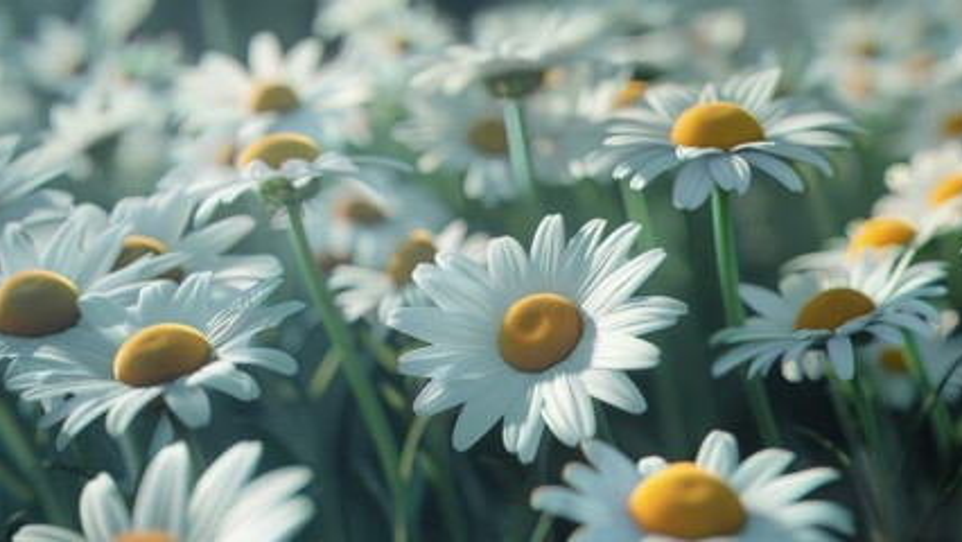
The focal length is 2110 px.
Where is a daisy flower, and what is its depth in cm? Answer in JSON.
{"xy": [154, 357], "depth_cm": 36.7}
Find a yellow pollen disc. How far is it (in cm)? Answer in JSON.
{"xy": [161, 355], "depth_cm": 36.8}
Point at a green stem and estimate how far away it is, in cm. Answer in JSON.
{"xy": [737, 308], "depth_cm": 40.9}
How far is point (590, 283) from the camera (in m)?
0.384
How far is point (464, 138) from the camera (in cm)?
52.1
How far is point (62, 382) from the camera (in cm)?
36.7
